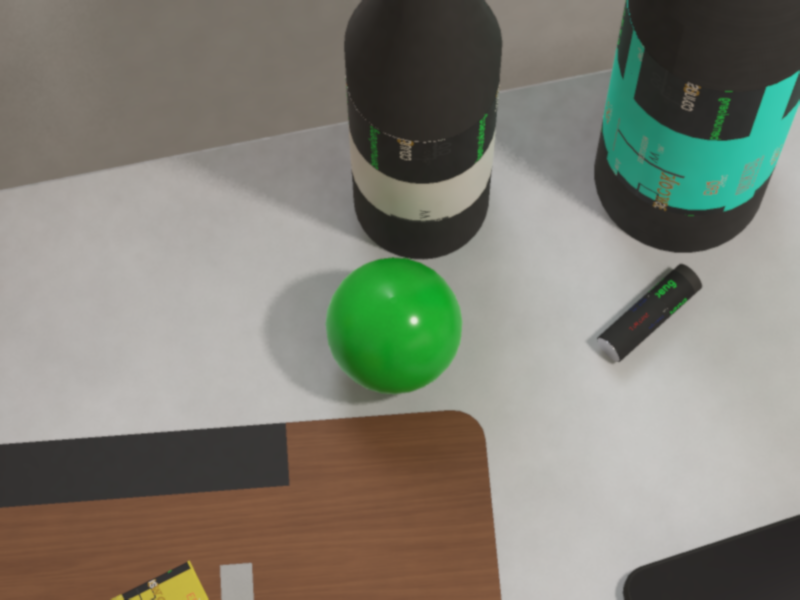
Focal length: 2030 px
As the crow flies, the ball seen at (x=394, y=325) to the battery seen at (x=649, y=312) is 11.7 cm.
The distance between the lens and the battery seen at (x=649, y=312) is 86.0 cm.
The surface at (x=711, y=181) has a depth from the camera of 81.7 cm.
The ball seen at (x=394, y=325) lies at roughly 81.4 cm from the camera.
